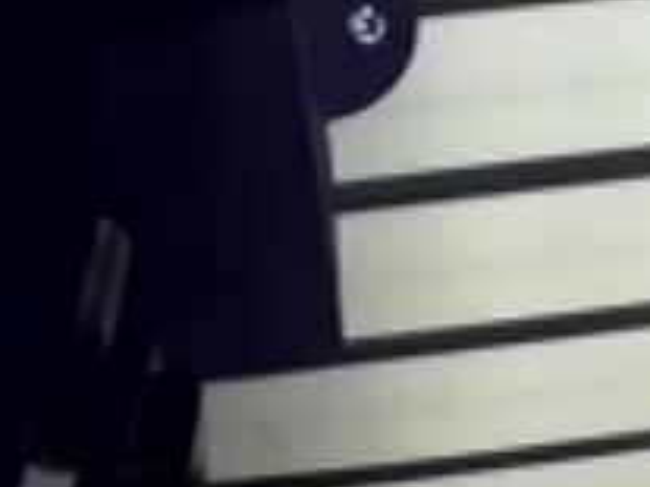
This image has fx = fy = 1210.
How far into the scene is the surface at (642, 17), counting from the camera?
roughly 26.2 cm
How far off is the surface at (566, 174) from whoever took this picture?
roughly 29.1 cm
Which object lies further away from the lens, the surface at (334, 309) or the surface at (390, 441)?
the surface at (390, 441)
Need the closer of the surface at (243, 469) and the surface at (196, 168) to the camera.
the surface at (196, 168)
